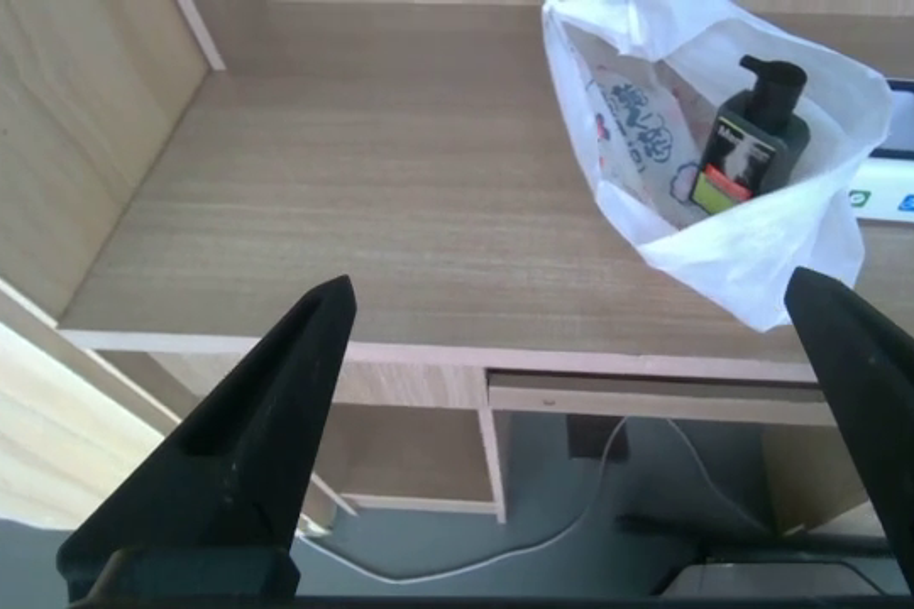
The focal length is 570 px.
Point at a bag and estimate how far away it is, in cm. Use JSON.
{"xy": [642, 53], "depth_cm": 51.0}
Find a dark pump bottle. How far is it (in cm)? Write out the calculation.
Pixel: (759, 141)
Edges: (713, 125), (799, 154)
Span in pixels = √((799 - 713)² + (154 - 125)²) = 91 px
Real span ≈ 6.2 cm
Distance = focal length · real span / span in pixels = 570 · 6.2 / 91 = 38.8 cm
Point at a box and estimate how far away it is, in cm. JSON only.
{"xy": [906, 183], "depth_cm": 42.6}
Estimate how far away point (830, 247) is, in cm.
38.4
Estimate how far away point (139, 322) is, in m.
0.412
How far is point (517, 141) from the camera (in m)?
0.514
